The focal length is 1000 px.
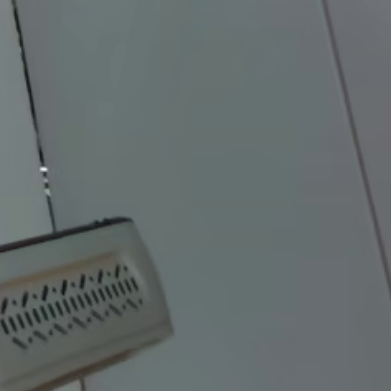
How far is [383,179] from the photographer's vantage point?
2.348 ft

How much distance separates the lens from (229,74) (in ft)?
2.718

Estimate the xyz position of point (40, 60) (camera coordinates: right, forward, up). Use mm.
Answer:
(-165, 1054, 145)

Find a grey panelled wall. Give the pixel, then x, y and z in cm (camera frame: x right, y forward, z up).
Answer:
(304, 113), at (8.2, 76.8, 6.3)

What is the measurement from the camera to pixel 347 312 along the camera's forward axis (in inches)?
29.45

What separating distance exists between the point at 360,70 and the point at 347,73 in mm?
12

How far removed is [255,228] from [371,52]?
0.178m

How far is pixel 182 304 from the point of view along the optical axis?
0.893 m

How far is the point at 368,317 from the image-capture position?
0.733 meters

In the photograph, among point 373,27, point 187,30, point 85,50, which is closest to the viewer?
point 373,27

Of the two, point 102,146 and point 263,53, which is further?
point 102,146

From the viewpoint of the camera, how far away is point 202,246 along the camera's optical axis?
0.868 metres

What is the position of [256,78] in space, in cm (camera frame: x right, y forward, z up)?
(4.9, 80.5, 9.4)

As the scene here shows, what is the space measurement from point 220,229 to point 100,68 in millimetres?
228

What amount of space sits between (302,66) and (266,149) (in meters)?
0.074

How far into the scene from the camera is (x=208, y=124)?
85.2 centimetres

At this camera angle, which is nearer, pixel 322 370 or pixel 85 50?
pixel 322 370

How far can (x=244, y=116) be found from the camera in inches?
32.18
